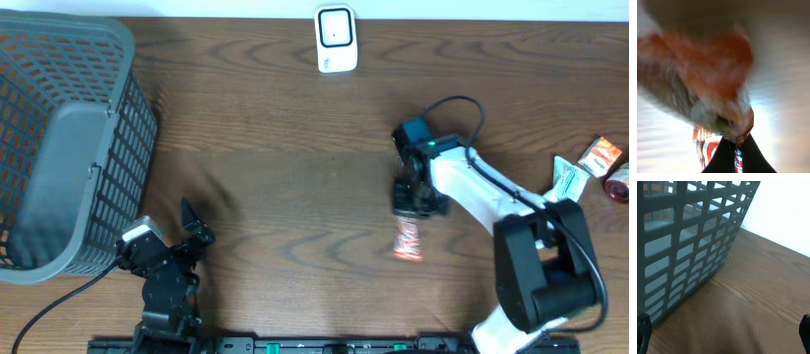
### distance from point x=749, y=158 to the red-and-orange packet at x=702, y=81? Use centimeters.
4.7 cm

### distance from point x=793, y=55 to point x=803, y=66? Use centimeters.
1.0 cm

### distance from point x=655, y=50 to point x=747, y=147? Use centimeters.
6.8 cm

